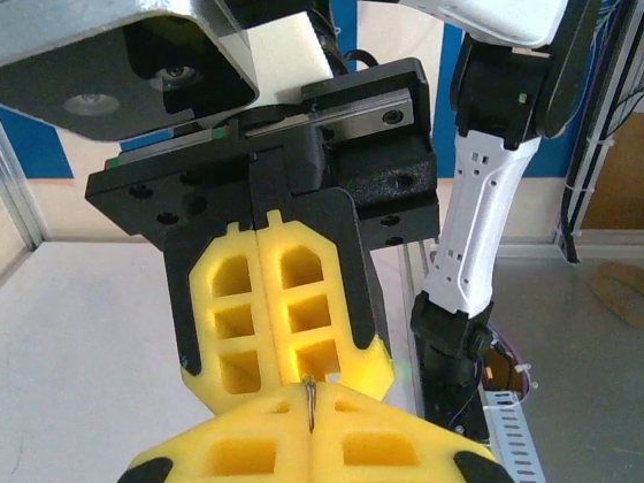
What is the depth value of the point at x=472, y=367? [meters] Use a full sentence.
The point at x=472, y=367 appears at a camera distance of 0.558 m.
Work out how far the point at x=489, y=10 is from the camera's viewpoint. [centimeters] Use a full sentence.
Looking through the camera, the point at x=489, y=10 is about 29.0 cm away.
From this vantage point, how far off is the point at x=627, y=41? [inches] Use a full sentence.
The point at x=627, y=41 appears at a camera distance of 24.4 in.
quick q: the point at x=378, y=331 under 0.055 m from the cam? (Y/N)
N
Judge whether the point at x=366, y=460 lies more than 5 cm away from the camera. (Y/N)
Y
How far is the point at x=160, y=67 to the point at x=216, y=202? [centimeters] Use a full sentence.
A string stretched from the point at x=160, y=67 to the point at x=216, y=202 would measure 4.9 cm.
